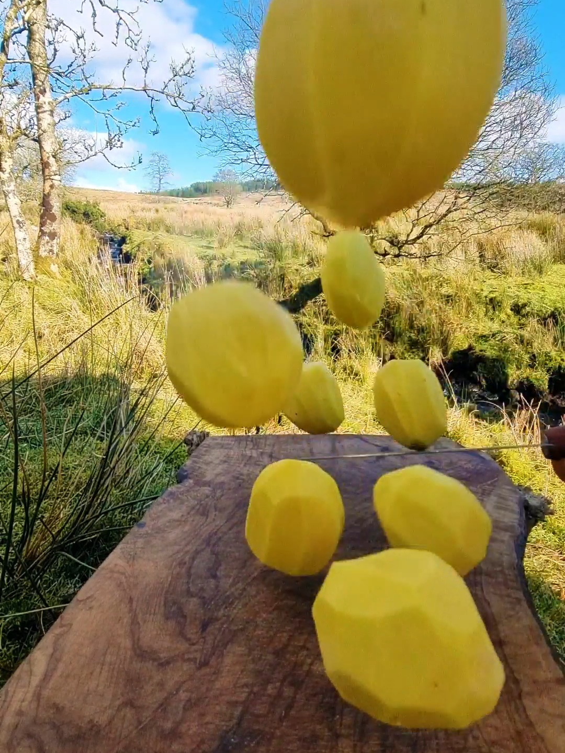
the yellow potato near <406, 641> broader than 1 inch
yes

